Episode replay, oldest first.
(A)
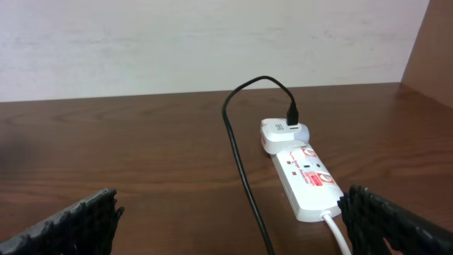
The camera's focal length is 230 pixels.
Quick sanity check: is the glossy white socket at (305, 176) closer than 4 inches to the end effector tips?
No.
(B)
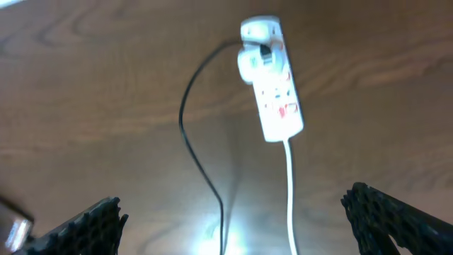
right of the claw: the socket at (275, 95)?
Yes.
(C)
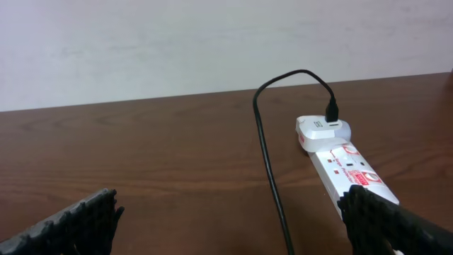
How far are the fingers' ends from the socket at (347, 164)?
~10.5 inches.
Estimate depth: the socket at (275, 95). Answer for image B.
~14.9 inches.
